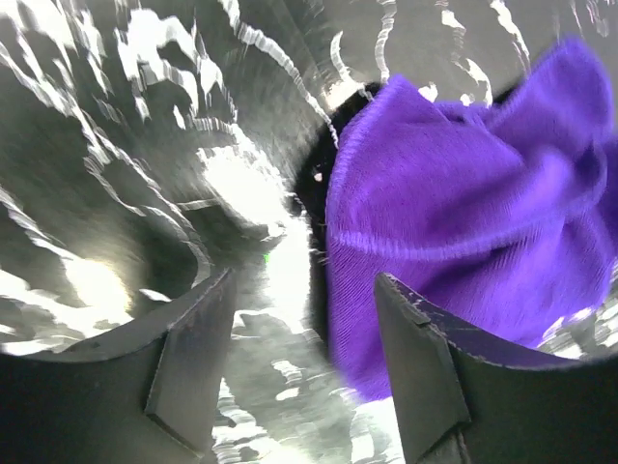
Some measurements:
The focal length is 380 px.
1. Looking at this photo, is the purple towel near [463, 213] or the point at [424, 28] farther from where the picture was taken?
the point at [424, 28]
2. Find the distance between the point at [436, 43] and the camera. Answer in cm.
roughly 22.0 centimeters
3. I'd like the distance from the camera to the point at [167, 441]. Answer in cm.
roughly 8.3 centimeters
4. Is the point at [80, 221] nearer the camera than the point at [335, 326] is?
yes
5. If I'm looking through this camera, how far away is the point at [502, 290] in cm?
roughly 19.5 centimeters
